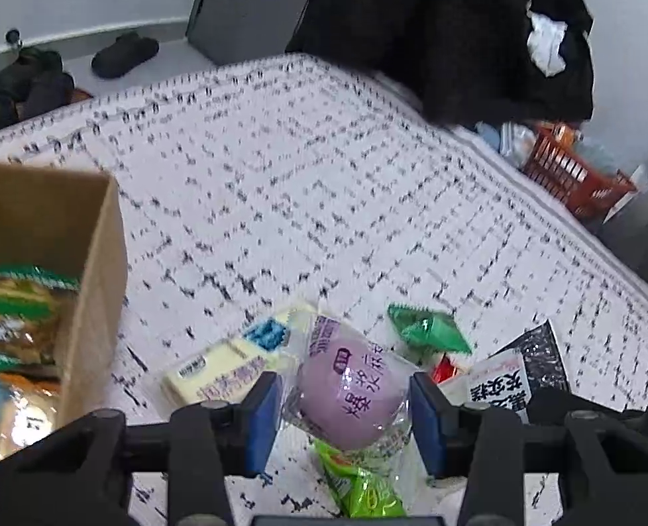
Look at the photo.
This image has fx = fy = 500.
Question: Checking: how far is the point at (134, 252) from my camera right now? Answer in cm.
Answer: about 33.2 cm

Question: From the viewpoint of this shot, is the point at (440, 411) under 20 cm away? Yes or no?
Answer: yes

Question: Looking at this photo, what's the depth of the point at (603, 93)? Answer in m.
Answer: about 0.848 m

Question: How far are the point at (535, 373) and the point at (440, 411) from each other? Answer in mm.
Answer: about 108 mm

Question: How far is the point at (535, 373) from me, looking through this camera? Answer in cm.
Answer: about 19.3 cm

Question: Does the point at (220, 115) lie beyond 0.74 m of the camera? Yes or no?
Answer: no

